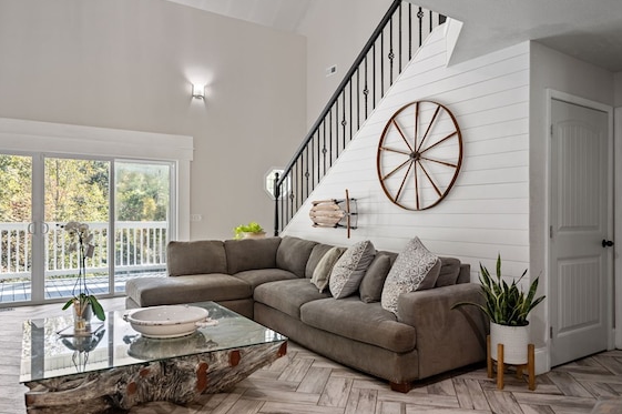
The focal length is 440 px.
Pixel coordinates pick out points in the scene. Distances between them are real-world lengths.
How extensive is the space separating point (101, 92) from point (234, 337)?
14.9ft

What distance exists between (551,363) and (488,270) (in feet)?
2.65

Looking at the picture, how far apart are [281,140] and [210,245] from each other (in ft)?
9.99

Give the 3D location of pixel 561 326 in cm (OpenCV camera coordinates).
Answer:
(191, 91, 338)

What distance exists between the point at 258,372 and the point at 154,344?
0.89 metres

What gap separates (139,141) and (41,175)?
126 cm

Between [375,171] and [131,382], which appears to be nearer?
[131,382]

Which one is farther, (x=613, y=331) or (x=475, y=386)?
(x=613, y=331)

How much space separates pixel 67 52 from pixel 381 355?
539 cm

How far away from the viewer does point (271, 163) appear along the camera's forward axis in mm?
7354

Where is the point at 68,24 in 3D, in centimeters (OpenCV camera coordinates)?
(-311, -233, 568)

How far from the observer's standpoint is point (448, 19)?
362cm

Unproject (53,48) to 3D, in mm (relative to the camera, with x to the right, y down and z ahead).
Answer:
(-3234, -1993, 5575)

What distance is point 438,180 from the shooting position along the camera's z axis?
3.76 metres

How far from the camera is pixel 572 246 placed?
348 cm

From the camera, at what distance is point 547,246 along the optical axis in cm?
324

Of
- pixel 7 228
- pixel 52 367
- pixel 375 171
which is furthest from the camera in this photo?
pixel 7 228

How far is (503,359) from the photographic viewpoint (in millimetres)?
2880

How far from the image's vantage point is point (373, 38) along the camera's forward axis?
4.25 metres

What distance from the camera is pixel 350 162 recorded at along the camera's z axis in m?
4.75

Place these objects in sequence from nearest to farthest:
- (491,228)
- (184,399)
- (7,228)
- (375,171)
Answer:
(184,399)
(491,228)
(375,171)
(7,228)

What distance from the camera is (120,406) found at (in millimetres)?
2365

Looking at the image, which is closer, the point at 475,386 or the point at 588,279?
the point at 475,386
